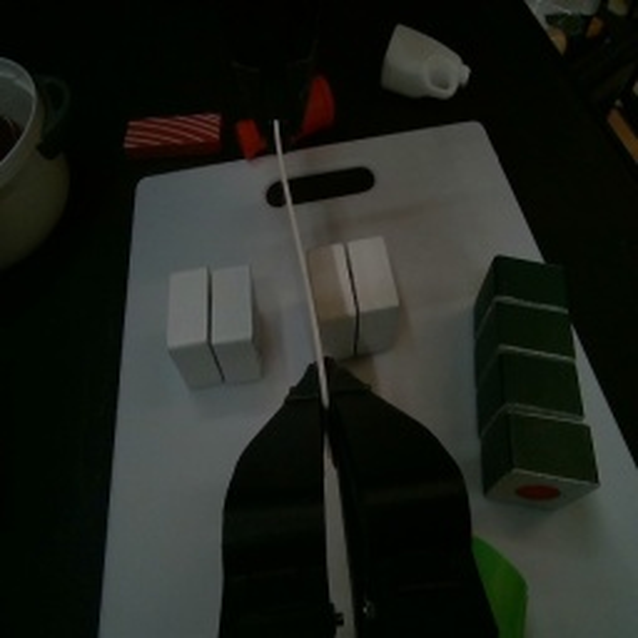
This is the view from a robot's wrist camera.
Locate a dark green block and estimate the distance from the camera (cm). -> x=537, y=399, 18.9 centimetres
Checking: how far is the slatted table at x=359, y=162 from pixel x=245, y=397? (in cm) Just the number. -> No slatted table visible.
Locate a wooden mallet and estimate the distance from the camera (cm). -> Not found.
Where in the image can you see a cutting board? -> x=175, y=537
